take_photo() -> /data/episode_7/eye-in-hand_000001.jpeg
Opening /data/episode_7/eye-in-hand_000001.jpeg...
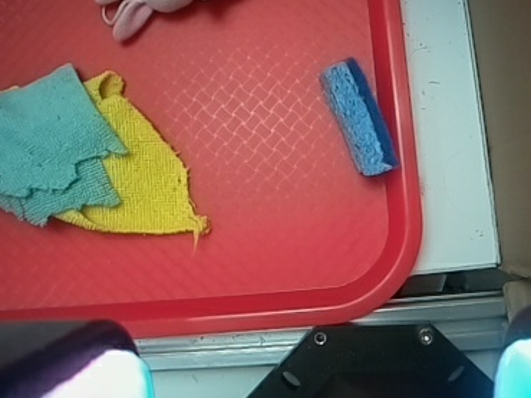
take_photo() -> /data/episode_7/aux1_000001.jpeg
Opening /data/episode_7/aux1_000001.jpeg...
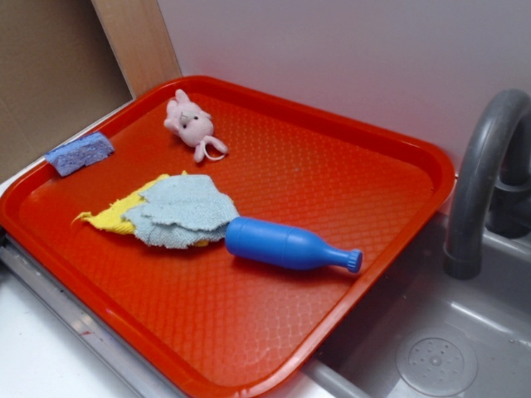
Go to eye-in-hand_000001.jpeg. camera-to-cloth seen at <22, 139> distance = 322 mm
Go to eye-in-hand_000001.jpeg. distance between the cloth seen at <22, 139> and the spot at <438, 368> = 307 mm
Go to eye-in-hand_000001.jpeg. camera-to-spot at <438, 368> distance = 285 mm
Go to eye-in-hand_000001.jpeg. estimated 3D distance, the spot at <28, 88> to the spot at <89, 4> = 71 mm
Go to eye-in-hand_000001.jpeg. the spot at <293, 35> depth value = 315 mm
